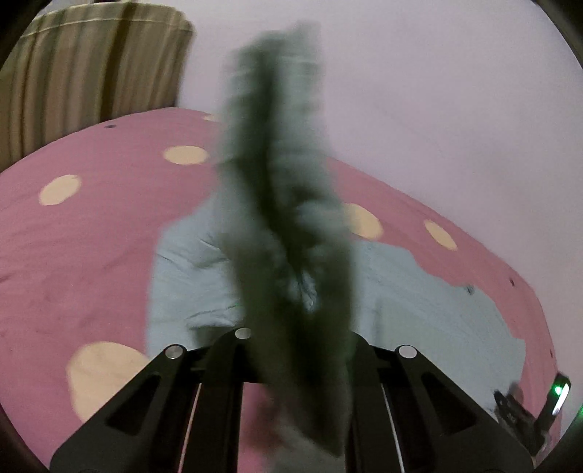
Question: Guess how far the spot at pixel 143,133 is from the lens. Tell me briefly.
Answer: About 0.474 m from the camera.

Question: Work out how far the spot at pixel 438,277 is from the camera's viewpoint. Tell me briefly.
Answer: 0.363 m, roughly.

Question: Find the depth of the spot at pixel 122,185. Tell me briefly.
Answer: Roughly 0.302 m.

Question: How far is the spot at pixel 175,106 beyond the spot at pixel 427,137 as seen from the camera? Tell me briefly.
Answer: It's 0.260 m deeper.

